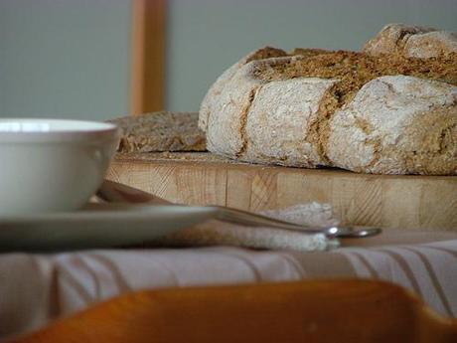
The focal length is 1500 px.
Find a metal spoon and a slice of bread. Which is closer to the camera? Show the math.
Metal spoon: at (229, 214), depth ~ 84.5 cm
Slice of bread: at (161, 132), depth ~ 151.4 cm
Comparison: 84.5 < 151.4
Closer to the camera: metal spoon
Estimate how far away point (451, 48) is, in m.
1.40
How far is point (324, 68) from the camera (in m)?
1.34
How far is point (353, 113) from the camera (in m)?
1.26
